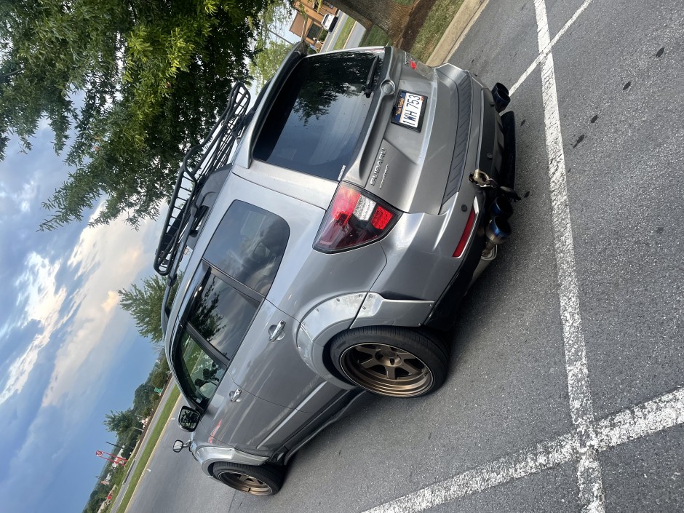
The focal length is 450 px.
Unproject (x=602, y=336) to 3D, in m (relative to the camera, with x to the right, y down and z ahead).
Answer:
(1.37, 0.42, 2.38)

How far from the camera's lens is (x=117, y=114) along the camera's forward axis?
5992mm

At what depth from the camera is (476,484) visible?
2686 mm

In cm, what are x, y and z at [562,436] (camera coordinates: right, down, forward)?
(113, 92, 232)

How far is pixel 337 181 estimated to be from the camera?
2707 millimetres

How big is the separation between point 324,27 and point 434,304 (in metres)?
41.5

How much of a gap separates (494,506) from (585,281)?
137cm

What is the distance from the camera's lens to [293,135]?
3090 millimetres

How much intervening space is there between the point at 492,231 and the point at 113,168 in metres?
5.71

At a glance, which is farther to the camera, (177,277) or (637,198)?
(177,277)

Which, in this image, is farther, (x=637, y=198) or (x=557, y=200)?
(x=557, y=200)

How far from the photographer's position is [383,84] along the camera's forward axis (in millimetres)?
3010

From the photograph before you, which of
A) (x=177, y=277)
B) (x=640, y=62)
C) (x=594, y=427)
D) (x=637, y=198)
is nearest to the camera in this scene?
(x=594, y=427)

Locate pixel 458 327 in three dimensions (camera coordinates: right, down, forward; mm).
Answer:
(887, 539, 3449)

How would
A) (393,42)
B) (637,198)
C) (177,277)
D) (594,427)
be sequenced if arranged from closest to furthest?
1. (594,427)
2. (637,198)
3. (177,277)
4. (393,42)

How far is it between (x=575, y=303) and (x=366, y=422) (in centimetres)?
218

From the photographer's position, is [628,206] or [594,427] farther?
[628,206]

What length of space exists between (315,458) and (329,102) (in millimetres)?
3453

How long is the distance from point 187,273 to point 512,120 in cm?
278

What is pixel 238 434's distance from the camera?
4090 millimetres

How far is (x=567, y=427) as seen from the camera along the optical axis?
231 centimetres

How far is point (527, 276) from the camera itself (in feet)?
10.00

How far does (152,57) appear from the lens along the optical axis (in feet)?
17.3
